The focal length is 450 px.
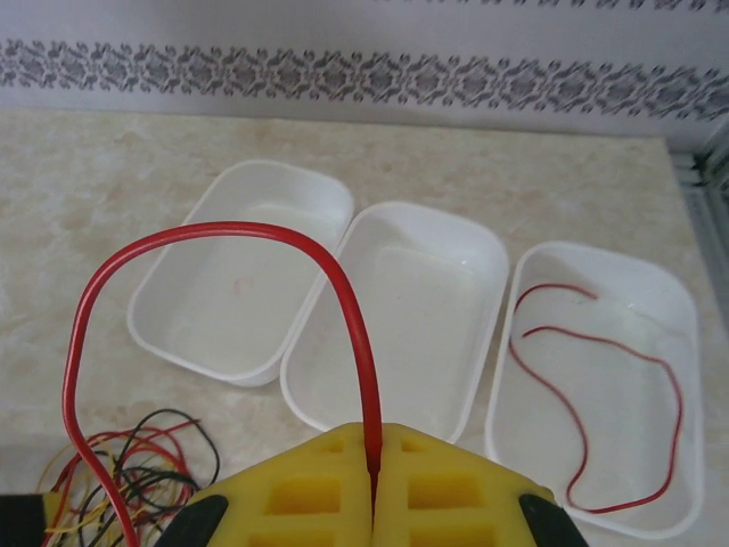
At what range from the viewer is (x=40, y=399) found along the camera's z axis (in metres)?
0.442

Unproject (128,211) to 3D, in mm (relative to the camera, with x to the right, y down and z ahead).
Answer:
(-298, -84, 561)

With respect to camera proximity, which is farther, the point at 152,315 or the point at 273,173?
the point at 273,173

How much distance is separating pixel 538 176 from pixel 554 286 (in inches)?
6.57

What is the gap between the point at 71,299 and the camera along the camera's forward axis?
499mm

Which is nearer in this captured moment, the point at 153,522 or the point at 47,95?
the point at 153,522

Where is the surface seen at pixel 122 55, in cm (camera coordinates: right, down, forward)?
(-31.6, -29.1, 57.9)

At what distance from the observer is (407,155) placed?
59.7 centimetres

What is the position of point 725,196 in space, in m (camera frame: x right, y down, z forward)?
(0.469, -0.106, 0.577)

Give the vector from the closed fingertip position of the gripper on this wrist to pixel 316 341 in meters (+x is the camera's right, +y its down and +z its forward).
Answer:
(-0.049, 0.027, 0.350)

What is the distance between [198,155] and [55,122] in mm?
240

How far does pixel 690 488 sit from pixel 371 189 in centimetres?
42.9

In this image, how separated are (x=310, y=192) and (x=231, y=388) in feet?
0.762

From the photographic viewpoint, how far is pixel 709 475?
1.286ft

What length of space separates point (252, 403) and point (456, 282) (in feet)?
0.813

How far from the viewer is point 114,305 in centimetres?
49.3

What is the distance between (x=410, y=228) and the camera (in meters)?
0.494

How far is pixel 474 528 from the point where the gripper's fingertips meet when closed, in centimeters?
3.8

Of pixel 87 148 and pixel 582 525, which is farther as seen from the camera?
pixel 87 148

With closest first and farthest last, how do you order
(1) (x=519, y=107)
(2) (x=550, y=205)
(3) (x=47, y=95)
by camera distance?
(2) (x=550, y=205) < (1) (x=519, y=107) < (3) (x=47, y=95)

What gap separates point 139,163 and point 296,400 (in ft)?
1.366

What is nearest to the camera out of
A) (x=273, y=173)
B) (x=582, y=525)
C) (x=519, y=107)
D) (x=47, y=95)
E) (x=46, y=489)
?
(x=582, y=525)

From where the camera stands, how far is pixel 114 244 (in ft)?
1.756

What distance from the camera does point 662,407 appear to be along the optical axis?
1.331ft

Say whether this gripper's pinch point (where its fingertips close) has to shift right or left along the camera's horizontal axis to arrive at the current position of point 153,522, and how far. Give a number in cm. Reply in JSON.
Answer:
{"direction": "left", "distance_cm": 18.2}

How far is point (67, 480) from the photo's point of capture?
0.393m

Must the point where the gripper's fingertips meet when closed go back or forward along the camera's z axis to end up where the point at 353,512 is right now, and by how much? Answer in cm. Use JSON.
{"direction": "back", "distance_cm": 3.3}
